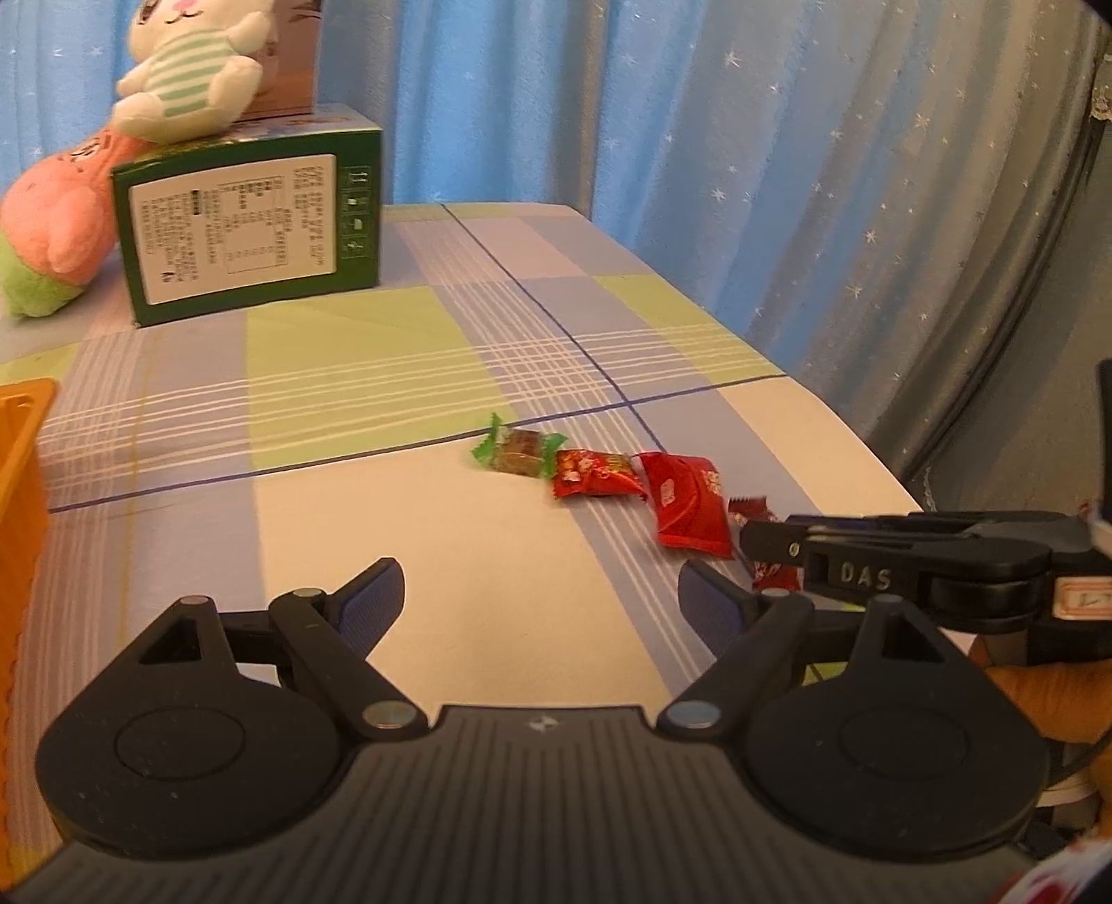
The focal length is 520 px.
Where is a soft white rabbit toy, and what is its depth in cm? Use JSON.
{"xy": [194, 83], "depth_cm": 23.4}
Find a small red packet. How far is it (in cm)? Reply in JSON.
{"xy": [685, 487], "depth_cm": 25.0}
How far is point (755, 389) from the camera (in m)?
0.369
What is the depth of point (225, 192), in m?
0.281
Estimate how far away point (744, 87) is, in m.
0.570
